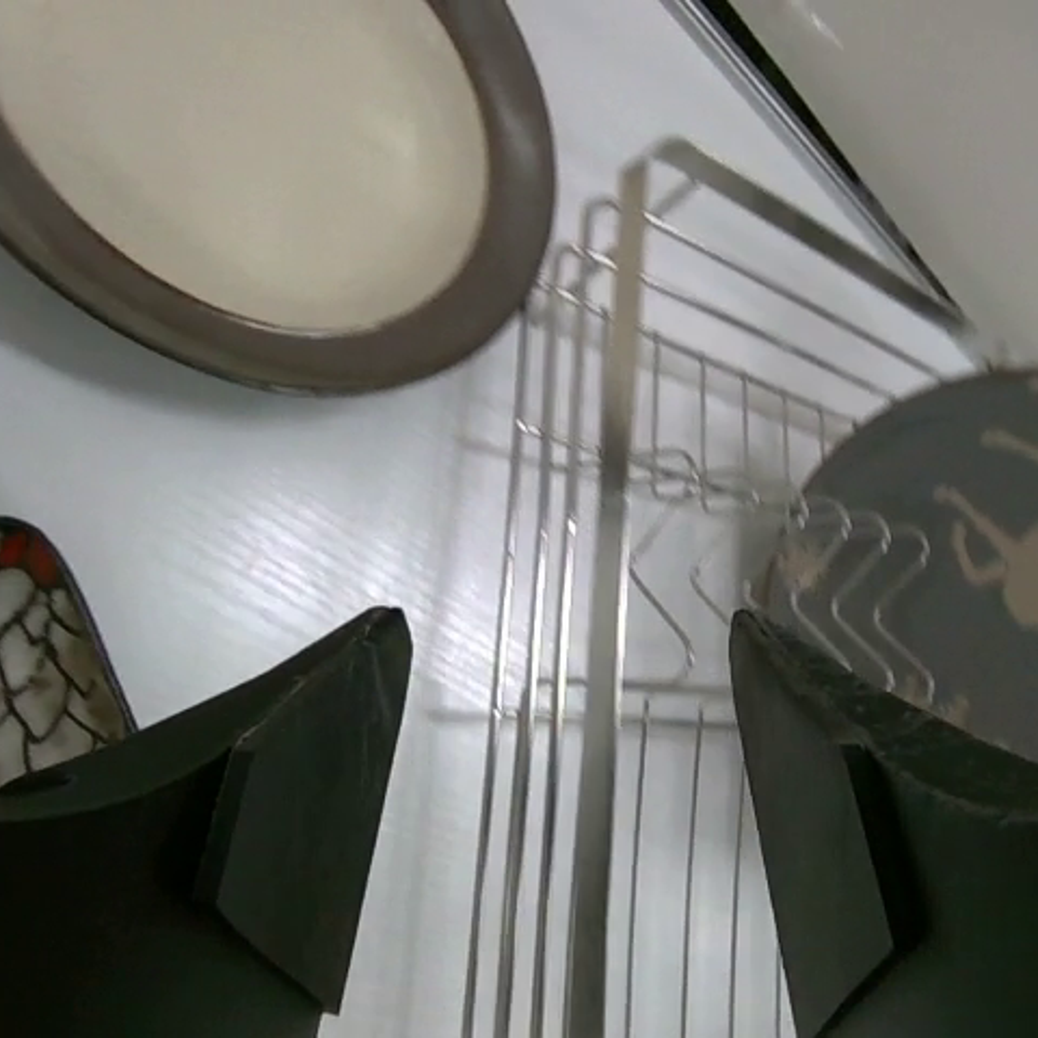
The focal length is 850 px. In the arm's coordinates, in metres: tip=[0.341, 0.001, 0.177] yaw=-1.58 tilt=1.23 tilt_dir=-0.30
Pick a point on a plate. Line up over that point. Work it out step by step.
Plate: pixel (297, 193)
Spot straight below the gripper: (266, 677)
Offset right in the picture ≈ -0.007 m (as if seen from straight overhead; perspective puts the point's pixel right of the landing spot)
Offset up in the picture ≈ 0.174 m
Picture right, in the arm's axes = (cos(yaw), sin(yaw)) = (cos(-1.58), sin(-1.58)) = (-0.009, -1.000)
Picture up, in the arm's axes = (-sin(yaw), cos(yaw)) = (1.000, -0.009)
Move = offset right * picture right + offset up * picture up = -0.007 * (-0.009, -1.000) + 0.174 * (1.000, -0.009) = (0.174, 0.005) m
Goal = tip + move = (0.341, 0.001) + (0.174, 0.005) = (0.515, 0.006) m
Length of the move = sqrt(0.174^2 + 0.005^2) = 0.174 m
Lined up before the move (within 0.02 m)? 0.174 >= 0.02, so no
